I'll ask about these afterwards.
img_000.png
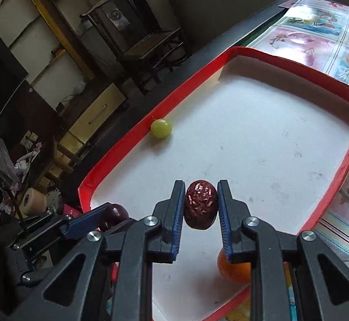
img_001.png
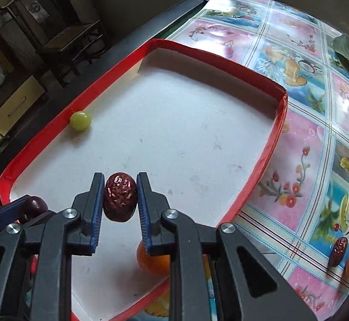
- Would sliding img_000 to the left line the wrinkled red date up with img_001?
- yes
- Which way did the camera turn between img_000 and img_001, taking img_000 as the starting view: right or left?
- right
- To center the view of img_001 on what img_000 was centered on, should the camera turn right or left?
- left
